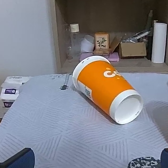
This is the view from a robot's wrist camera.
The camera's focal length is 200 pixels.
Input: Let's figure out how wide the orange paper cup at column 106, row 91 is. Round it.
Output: about 7 cm
